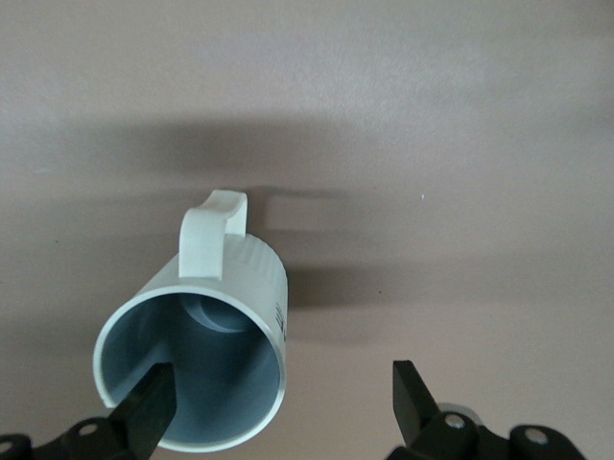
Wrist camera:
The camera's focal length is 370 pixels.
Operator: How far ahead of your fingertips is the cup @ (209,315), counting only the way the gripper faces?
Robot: The cup @ (209,315) is 8.0cm ahead.
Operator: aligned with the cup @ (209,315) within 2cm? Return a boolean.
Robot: False
